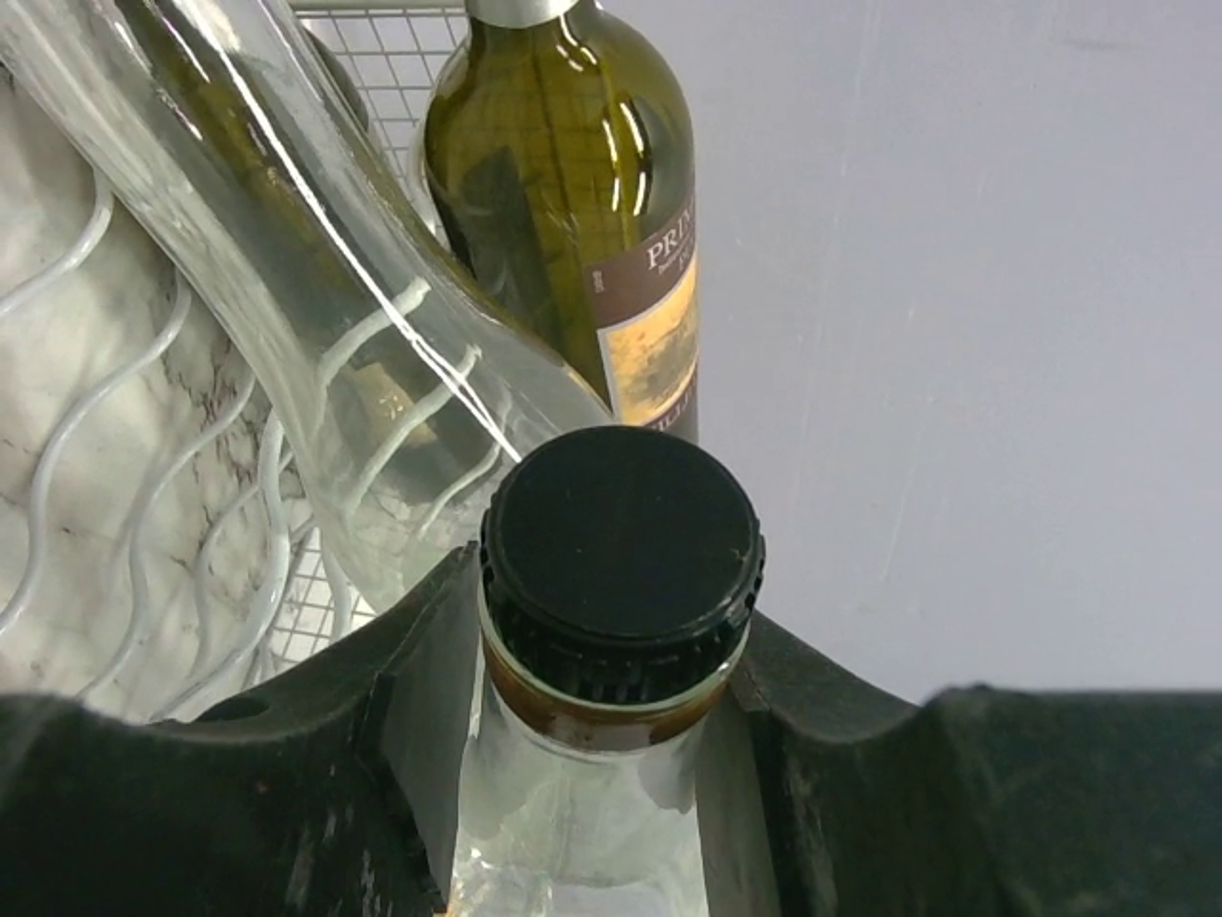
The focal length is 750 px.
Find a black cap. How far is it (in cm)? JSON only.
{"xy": [621, 554], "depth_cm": 7.8}
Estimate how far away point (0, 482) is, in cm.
20.7
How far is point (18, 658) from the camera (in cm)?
21.9
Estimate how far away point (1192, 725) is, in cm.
3.3
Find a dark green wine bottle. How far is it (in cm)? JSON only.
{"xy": [558, 125], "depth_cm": 17.7}
